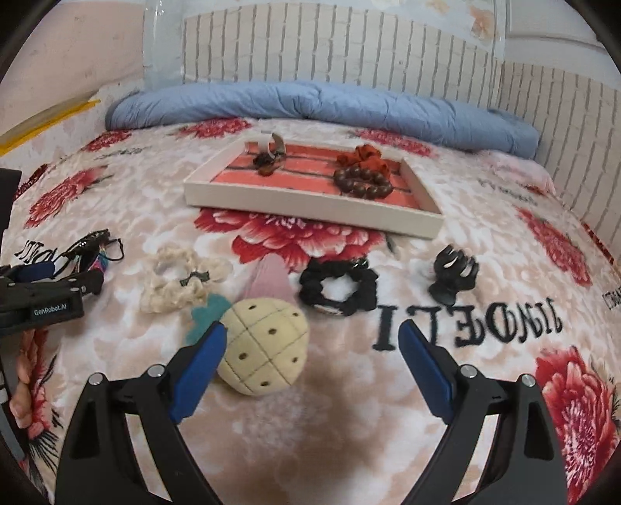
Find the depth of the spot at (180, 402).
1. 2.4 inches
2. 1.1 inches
1. 2.4 inches
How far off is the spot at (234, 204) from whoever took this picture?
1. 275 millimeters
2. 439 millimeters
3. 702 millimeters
1. 275 millimeters
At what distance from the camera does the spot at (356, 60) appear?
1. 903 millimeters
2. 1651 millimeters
1. 903 millimeters
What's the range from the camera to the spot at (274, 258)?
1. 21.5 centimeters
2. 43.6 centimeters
1. 21.5 centimeters
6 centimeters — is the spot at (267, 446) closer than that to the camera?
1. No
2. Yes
1. No
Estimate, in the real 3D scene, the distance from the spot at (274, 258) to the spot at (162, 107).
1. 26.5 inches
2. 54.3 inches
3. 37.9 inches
3. 37.9 inches
